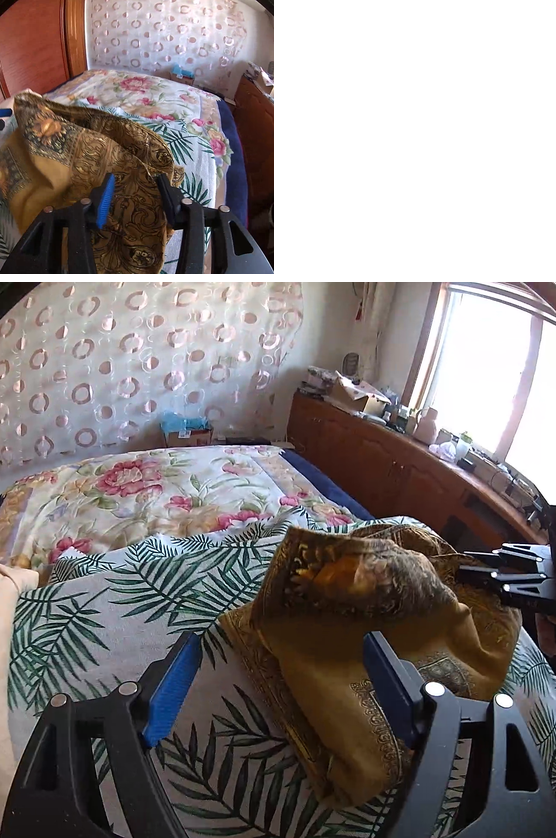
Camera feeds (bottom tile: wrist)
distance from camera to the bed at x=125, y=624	16.6 centimeters
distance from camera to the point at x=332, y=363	158.9 centimeters
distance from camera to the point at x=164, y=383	123.6 centimeters
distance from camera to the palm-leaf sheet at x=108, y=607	17.2 centimeters
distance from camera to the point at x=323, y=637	15.8 centimeters
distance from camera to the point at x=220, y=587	20.7 centimeters
